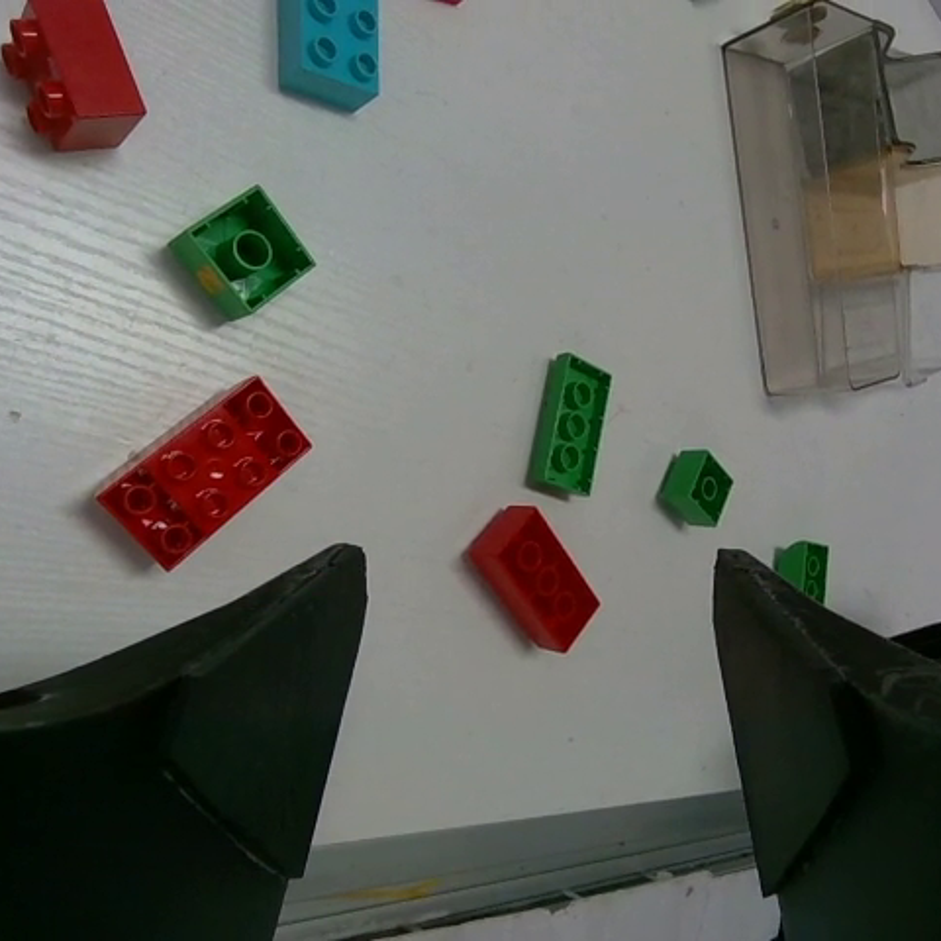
**On a round trip from its current spot to the small green lego at pixel x=693, y=491 and back, does the gripper's return leg head left in the camera view?**
Yes.

**Rebuilding this photo as paper cutout layers, should the small green lego at pixel x=693, y=491 be placed in front of the red lego at pixel x=210, y=469?**
No.

**If a detector's box for the red lego at pixel x=210, y=469 landed squarely on the small green lego at pixel x=693, y=491, is the box displaced to the right or left of where it belongs?**
Right.

